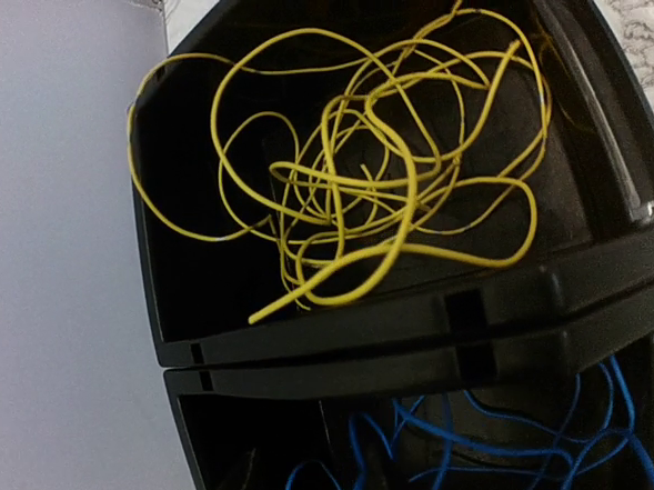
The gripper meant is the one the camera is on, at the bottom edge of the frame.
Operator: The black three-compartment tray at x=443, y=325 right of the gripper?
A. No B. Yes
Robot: B
